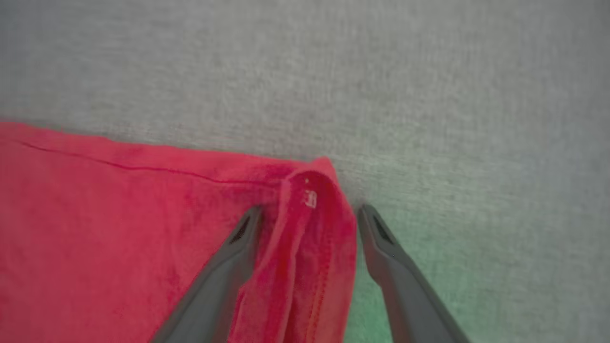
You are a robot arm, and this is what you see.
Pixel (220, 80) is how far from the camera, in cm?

11.0

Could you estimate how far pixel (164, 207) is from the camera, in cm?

9.9

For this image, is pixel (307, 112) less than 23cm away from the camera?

Yes

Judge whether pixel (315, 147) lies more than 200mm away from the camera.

No

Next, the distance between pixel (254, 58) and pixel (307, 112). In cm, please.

3.7

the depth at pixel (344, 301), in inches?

3.7

